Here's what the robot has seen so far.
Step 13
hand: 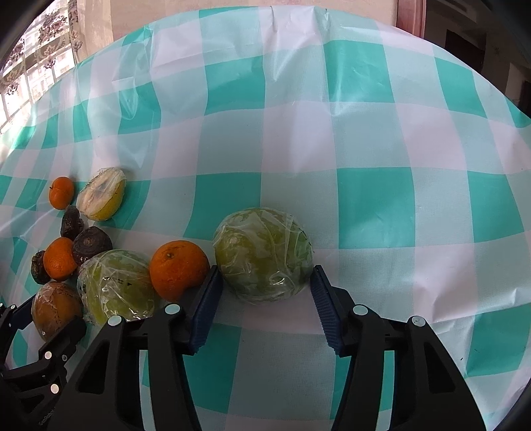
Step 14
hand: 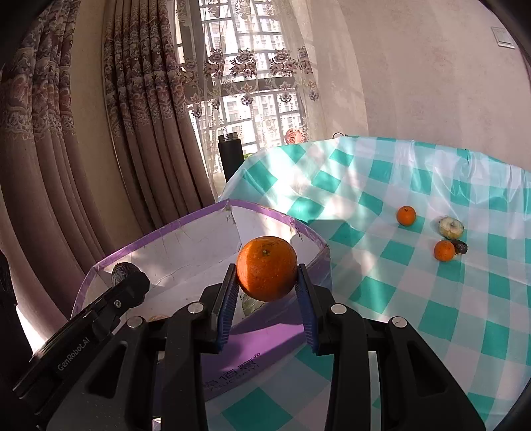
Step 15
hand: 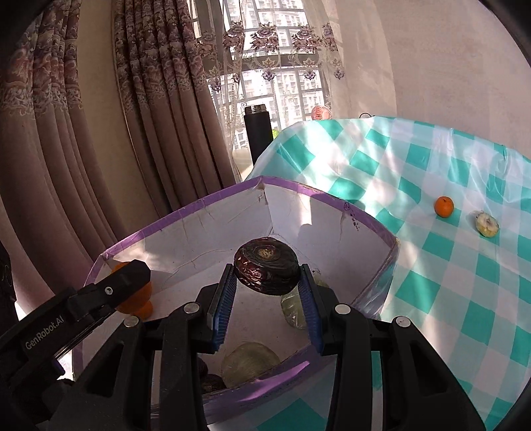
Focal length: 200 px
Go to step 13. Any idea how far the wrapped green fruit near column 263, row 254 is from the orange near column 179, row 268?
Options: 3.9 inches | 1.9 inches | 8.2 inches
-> 1.9 inches
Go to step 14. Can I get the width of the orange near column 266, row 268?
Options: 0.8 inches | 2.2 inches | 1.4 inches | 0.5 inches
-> 1.4 inches
